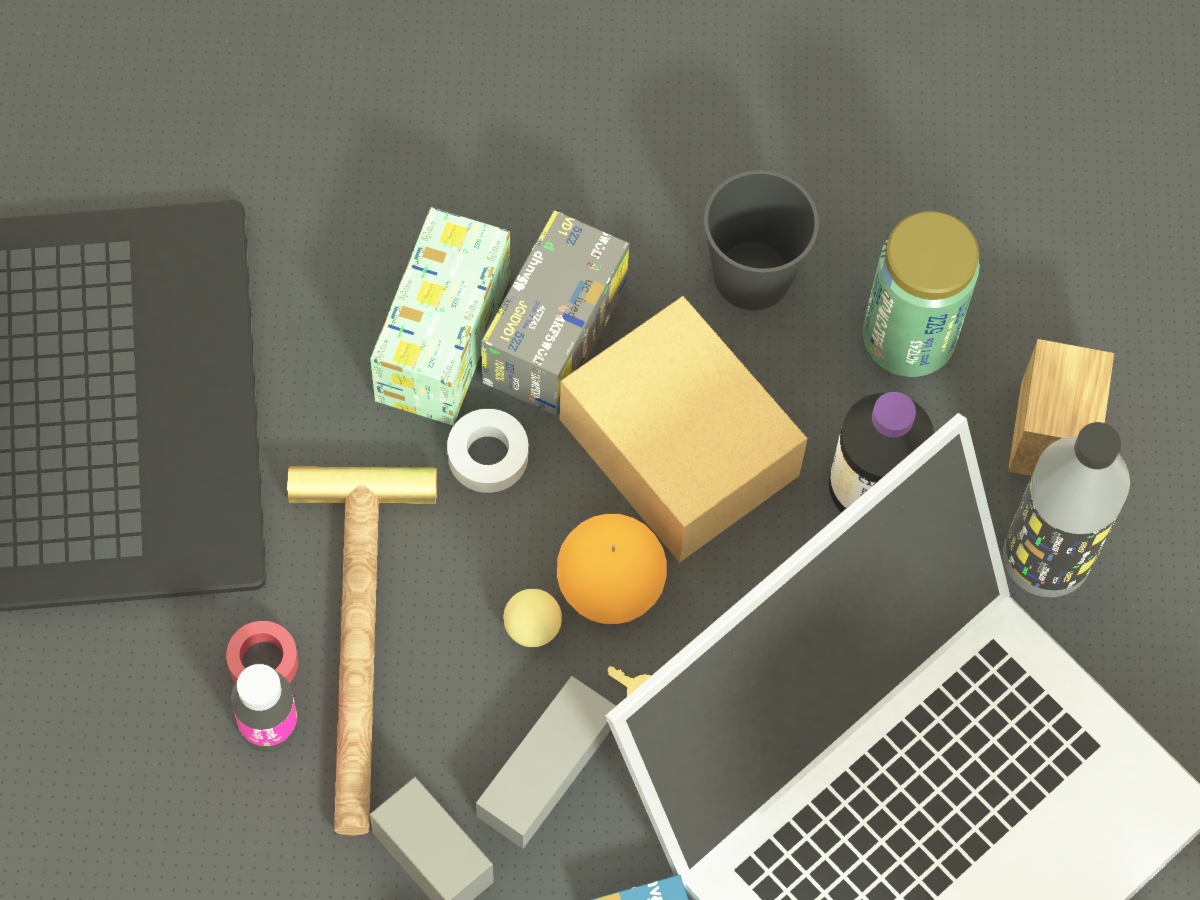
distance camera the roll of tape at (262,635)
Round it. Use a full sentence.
From where the picture was taken, the roll of tape at (262,635) is about 2.1 m away.

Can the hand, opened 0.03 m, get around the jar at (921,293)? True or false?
false

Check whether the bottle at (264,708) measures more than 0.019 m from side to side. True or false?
true

